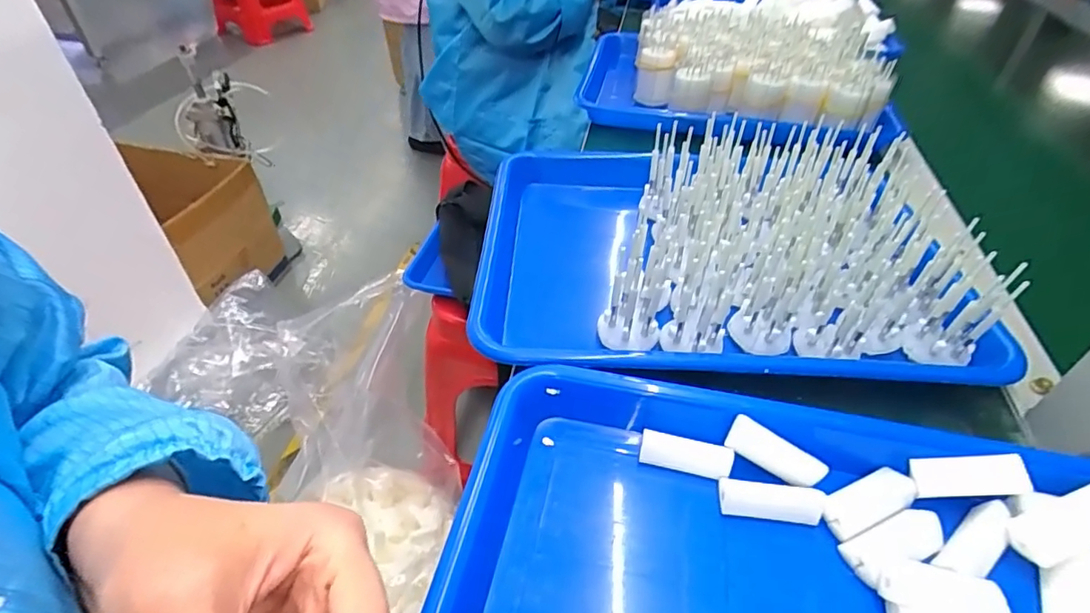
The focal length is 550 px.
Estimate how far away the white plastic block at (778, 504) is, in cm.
26.8
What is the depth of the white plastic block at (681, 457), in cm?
28.5
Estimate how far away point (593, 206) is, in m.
0.368
